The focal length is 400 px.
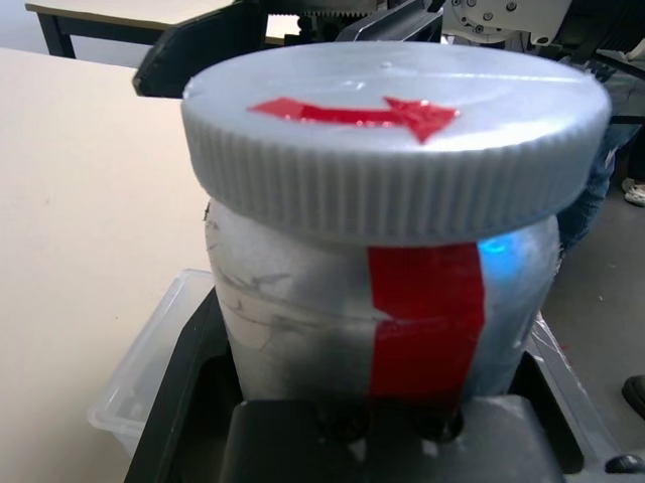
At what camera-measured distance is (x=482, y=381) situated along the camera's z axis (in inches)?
2.66

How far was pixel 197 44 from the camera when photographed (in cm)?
16.5

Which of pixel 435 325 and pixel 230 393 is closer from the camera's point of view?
pixel 435 325

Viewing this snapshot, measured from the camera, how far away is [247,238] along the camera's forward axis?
6.3 cm

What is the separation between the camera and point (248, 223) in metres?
0.062

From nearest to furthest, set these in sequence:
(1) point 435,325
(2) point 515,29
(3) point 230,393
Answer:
(1) point 435,325 < (3) point 230,393 < (2) point 515,29

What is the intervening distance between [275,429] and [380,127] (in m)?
0.047

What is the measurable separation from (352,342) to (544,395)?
0.142 feet

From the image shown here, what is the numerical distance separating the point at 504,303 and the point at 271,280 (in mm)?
36

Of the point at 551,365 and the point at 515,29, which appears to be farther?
the point at 515,29

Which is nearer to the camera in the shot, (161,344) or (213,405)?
(213,405)

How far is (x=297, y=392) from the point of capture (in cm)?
6.9

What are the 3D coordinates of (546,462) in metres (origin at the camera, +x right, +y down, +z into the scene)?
(0.030, 0.030, 0.055)

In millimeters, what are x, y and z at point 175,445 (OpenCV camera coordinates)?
(-25, 34, 65)

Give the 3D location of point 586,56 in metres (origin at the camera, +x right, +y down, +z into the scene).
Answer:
(0.140, -0.101, 0.217)

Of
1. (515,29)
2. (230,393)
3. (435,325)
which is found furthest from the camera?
(515,29)

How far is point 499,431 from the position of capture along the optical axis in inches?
2.29

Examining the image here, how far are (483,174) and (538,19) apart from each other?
0.730 feet

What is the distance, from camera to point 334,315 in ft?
0.197

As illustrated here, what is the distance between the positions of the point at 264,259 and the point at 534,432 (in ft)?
0.156

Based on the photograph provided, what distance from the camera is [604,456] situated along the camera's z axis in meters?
0.065

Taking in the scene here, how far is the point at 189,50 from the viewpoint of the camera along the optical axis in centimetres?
16.4

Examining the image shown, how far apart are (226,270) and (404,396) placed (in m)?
0.036
